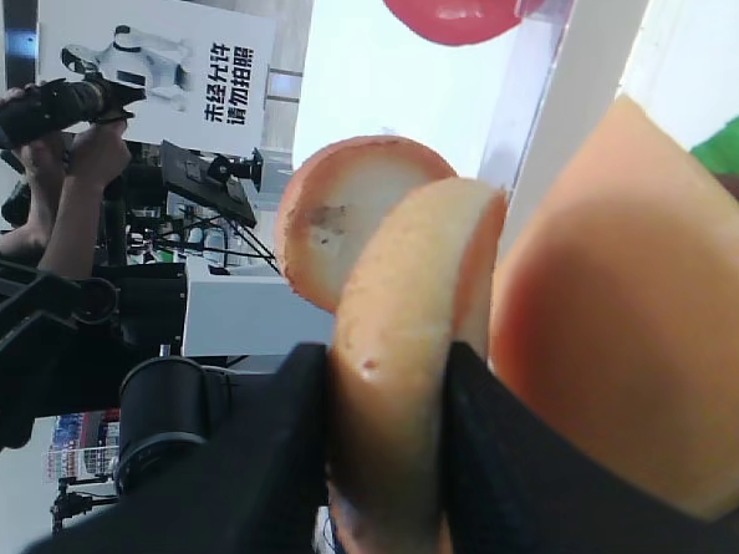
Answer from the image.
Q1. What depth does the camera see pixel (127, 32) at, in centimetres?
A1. Approximately 277.7 centimetres.

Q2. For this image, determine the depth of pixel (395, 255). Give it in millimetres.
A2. Around 112 millimetres.

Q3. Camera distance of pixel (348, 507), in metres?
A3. 0.111 metres or so.

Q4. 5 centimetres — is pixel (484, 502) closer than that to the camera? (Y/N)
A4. N

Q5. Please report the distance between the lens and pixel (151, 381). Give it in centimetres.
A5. Estimated at 44.0 centimetres.

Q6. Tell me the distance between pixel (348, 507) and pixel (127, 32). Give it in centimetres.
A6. My estimate is 310.4 centimetres.

